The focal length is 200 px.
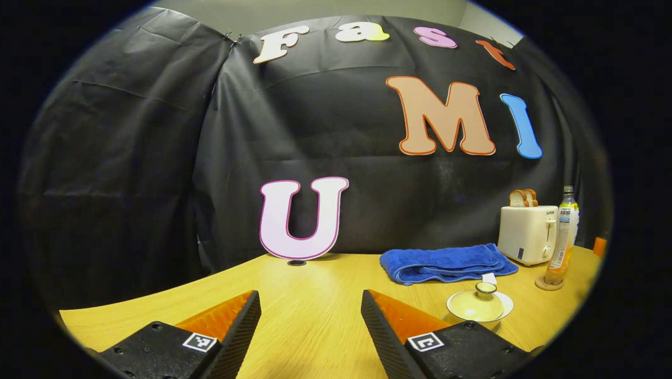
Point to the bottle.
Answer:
[561,239]

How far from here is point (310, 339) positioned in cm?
18.3

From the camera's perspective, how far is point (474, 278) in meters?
0.31

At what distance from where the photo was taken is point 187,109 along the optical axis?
70.7 centimetres

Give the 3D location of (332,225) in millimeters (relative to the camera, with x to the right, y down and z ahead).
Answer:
(-9, 131, 637)

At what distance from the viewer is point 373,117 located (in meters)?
0.68

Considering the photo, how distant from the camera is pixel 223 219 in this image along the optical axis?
735 mm

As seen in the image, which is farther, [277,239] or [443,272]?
[277,239]

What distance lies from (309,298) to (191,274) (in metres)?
0.71

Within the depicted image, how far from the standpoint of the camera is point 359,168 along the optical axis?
0.68 meters

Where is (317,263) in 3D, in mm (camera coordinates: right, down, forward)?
(-53, 247, 557)

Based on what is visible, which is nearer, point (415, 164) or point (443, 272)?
point (443, 272)

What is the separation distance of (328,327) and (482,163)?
729mm

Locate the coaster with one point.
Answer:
(547, 286)

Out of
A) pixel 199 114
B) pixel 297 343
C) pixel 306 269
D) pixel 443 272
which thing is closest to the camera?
pixel 297 343

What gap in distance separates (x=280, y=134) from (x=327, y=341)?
815 mm

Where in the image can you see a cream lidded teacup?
[479,304]

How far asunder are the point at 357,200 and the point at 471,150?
1.543 feet

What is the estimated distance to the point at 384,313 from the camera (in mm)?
98

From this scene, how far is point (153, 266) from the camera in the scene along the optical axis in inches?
19.04
